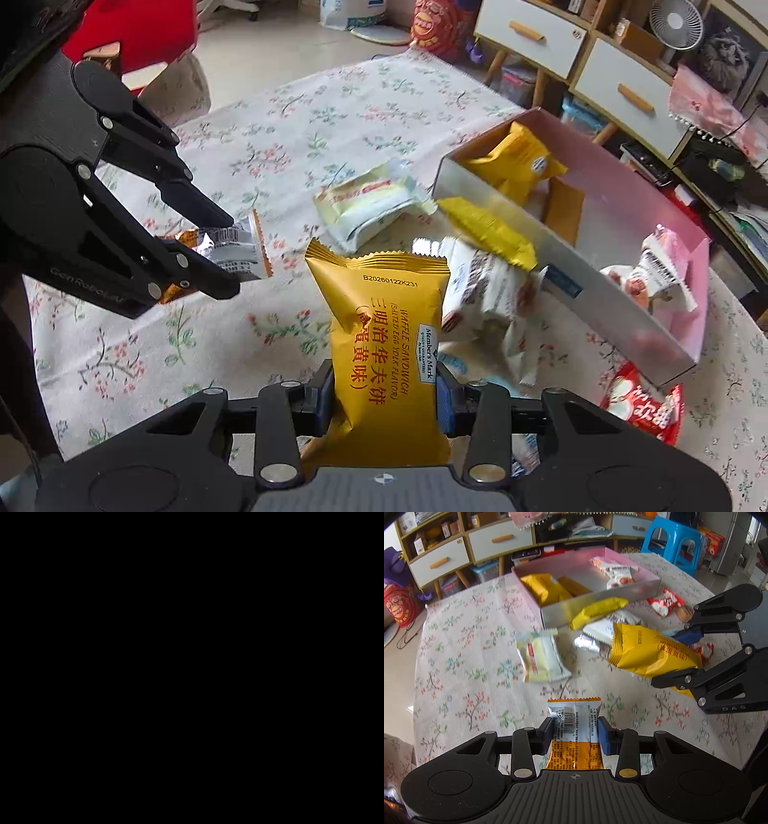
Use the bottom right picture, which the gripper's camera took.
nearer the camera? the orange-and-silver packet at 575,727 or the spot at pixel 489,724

The orange-and-silver packet at 575,727 is nearer the lens.

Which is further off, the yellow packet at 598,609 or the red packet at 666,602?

It would be the red packet.

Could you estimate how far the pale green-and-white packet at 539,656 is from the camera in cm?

It's 22.9 centimetres away.

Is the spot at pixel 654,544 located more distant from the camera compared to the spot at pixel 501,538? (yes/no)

Yes

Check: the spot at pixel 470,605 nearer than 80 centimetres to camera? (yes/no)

Yes

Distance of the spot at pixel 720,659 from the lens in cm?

That's 24.6 centimetres.

